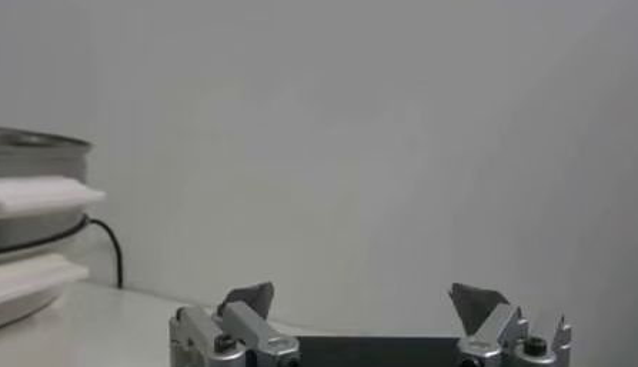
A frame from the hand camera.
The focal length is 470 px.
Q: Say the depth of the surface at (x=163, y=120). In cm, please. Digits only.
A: 65.6
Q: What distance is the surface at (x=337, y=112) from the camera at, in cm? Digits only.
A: 58.9
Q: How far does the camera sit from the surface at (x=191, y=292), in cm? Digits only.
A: 65.8
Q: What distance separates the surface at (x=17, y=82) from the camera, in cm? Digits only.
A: 71.9
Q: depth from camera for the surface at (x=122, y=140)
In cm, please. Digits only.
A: 67.5
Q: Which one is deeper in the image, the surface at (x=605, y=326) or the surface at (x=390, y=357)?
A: surface at (x=605, y=326)
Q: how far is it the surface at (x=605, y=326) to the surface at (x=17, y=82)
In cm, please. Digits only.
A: 87.2
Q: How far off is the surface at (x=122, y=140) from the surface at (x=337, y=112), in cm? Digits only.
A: 31.6
